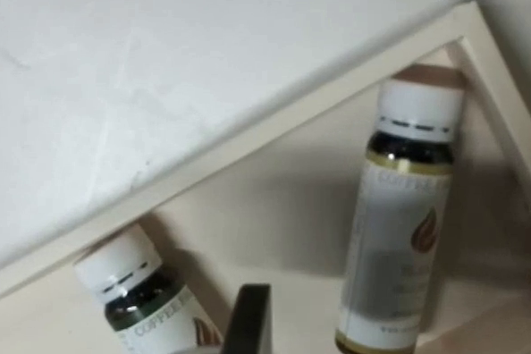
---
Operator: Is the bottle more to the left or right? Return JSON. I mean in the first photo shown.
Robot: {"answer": "left"}
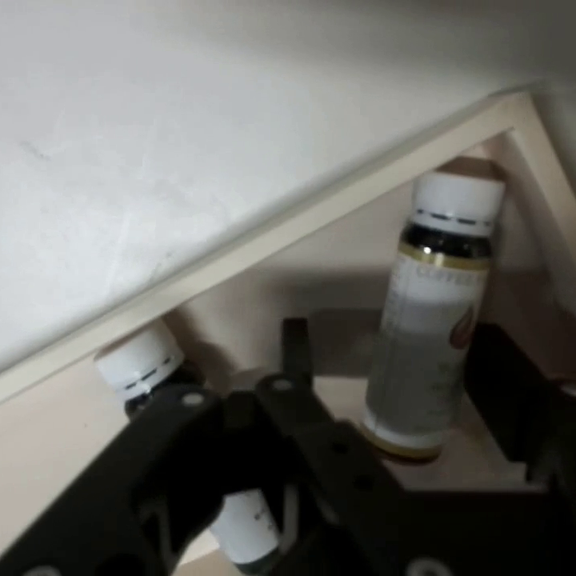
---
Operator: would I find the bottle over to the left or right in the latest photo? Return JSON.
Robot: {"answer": "right"}
